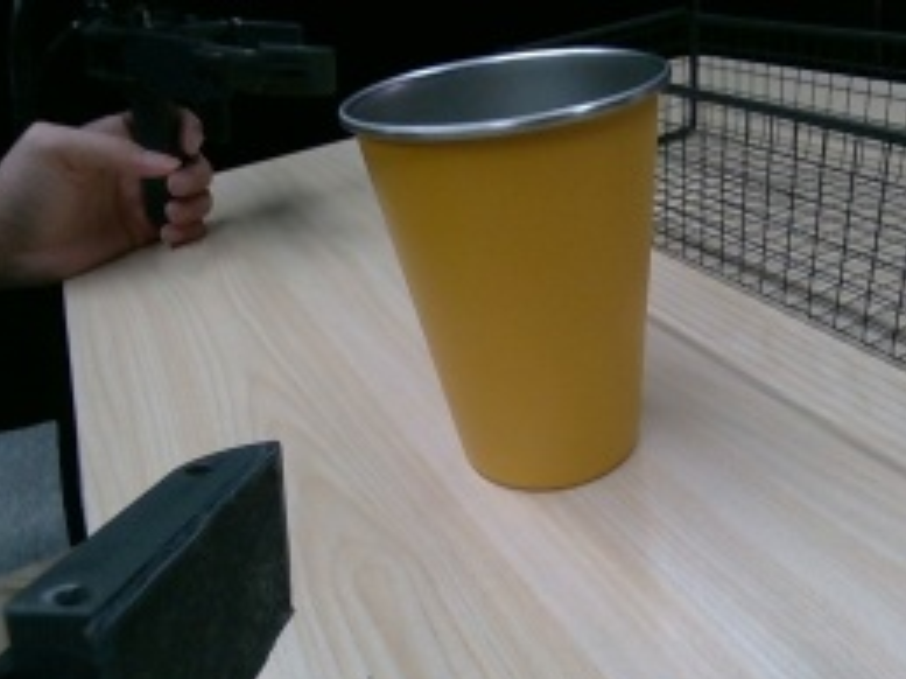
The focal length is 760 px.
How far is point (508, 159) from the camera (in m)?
0.167
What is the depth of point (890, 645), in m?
0.174
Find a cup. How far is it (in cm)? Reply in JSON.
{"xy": [501, 138], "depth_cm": 16.4}
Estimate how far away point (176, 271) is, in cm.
43.1
